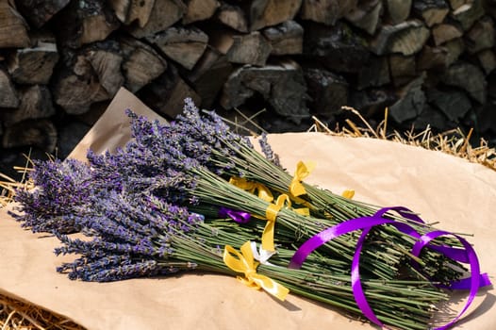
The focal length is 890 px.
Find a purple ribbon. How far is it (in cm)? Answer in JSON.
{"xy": [235, 215], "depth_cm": 100.4}
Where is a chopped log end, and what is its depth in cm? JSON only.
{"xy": [182, 44], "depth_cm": 169.1}
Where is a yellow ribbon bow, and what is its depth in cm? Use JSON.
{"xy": [251, 271], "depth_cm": 95.2}
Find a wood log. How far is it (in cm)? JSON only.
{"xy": [270, 89], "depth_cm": 189.3}
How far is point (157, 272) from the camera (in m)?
0.960
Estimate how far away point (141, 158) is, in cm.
101.5
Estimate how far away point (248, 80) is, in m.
1.849
